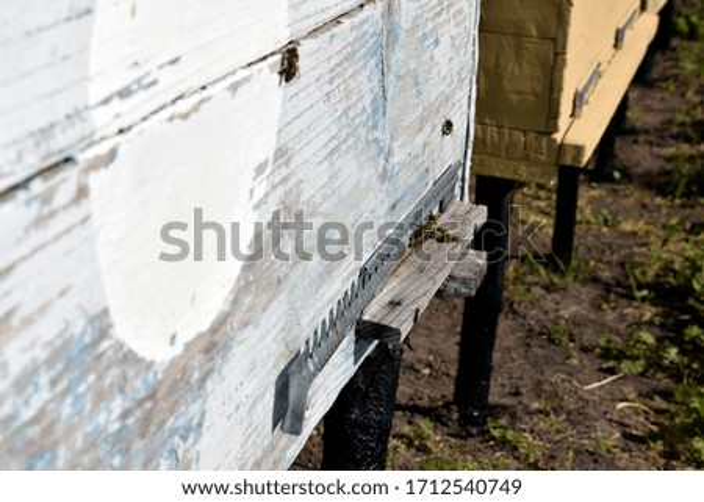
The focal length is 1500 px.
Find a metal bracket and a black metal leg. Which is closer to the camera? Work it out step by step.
Metal bracket: at (359, 301), depth ≈ 88.7 cm
Black metal leg: at (485, 302), depth ≈ 144.8 cm
Comparison: 88.7 < 144.8
Closer: metal bracket
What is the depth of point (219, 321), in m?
0.707
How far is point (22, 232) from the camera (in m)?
0.576
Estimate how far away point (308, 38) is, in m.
0.748
